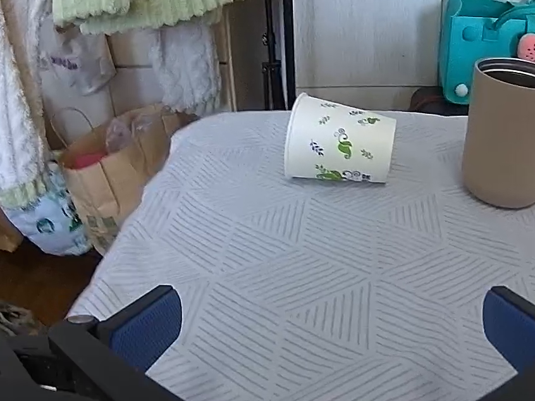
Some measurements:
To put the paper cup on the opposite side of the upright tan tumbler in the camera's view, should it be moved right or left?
Right
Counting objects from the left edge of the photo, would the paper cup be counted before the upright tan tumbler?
Yes
